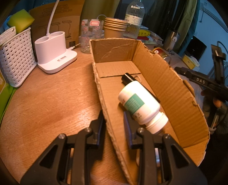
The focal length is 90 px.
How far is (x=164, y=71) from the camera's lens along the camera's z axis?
5.63 inches

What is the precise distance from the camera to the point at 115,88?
167 millimetres

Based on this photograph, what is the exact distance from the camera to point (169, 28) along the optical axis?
2.369ft

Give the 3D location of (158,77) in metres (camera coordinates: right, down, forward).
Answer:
(0.092, -0.029, 0.158)

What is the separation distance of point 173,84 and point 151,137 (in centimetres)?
10.8

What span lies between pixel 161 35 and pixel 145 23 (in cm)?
31.3

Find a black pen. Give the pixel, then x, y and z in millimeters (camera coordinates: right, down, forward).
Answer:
(128, 78), at (29, -26, 162)

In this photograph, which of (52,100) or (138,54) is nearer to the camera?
(52,100)

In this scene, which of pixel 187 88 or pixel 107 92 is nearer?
pixel 187 88

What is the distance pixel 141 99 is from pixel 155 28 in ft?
3.994

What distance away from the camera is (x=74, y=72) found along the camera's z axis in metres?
0.176

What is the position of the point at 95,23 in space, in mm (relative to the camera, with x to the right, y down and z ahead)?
(-45, -174, 170)

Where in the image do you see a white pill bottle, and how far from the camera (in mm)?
(139, 105), 103 mm

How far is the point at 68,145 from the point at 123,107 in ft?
0.338

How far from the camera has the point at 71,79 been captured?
0.535 ft

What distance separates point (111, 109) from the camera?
138mm

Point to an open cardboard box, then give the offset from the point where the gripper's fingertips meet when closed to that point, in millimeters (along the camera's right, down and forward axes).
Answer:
(163, 79), offset (97, -58, 15)

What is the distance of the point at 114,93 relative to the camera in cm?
15.9

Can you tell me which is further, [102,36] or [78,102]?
[102,36]

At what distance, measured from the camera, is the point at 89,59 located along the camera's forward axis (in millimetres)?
217
